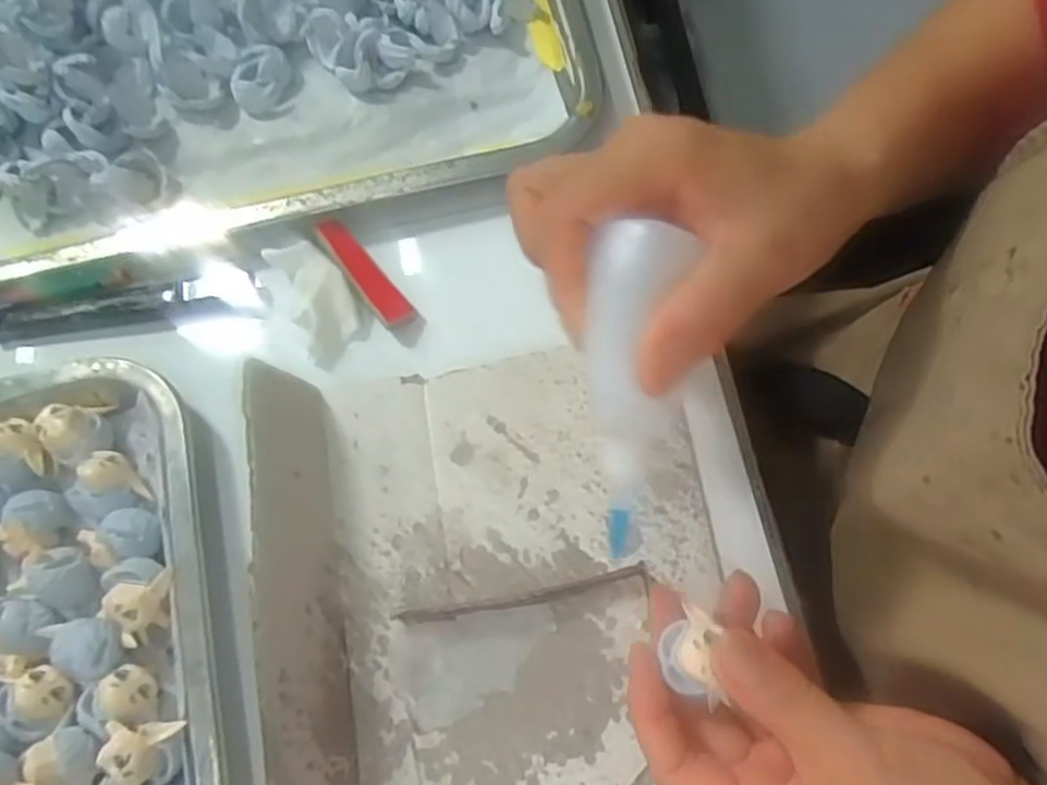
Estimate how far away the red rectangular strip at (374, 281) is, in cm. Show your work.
Endpoints: (321, 221), (408, 327)
Real size ≈ 6.3 cm
Size in pixels = sqrt((408 - 321)^2 + (327 - 221)^2) = 137 px
Focal length ≈ 790 px
Depth = focal length * real size / size in pixels = 790 * 6.3 / 137 = 36.3 cm
